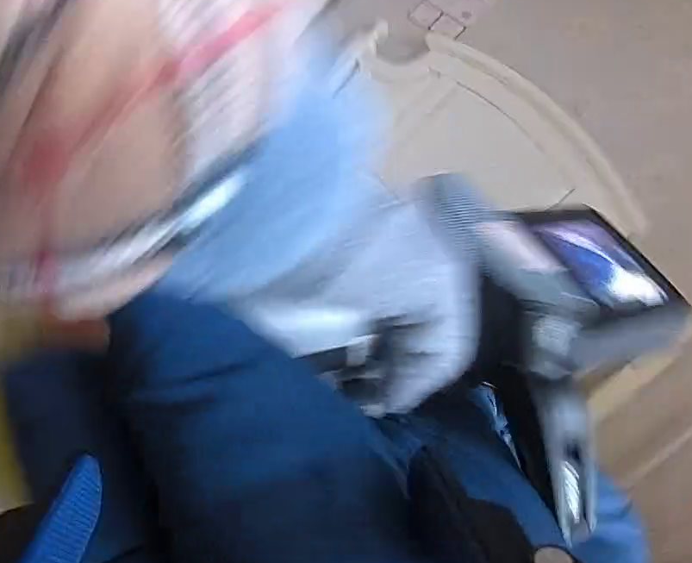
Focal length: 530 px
the surface at x=574, y=68 camera depth (meters) = 1.58
the surface at x=489, y=135 camera depth (meters) = 1.65
the surface at x=471, y=28 camera depth (meters) = 1.85
the surface at x=456, y=19 camera depth (meters) = 1.90
the surface at x=533, y=78 camera depth (meters) = 1.66
the surface at x=658, y=164 camera depth (meters) = 1.36
the surface at x=639, y=400 distance to camera (meters) = 1.24
the surface at x=658, y=164 / the surface at x=456, y=19 distance (meters) = 0.97
